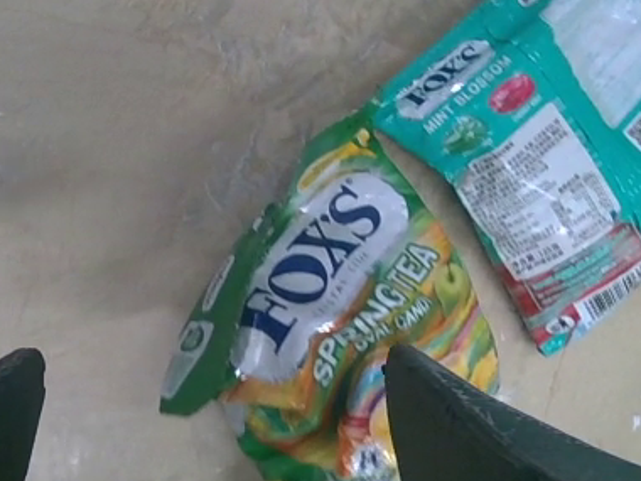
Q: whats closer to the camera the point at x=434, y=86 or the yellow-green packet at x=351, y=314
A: yellow-green packet at x=351, y=314
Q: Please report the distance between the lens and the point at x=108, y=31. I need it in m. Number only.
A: 0.230
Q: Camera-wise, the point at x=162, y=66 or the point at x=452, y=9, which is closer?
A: point at x=162, y=66
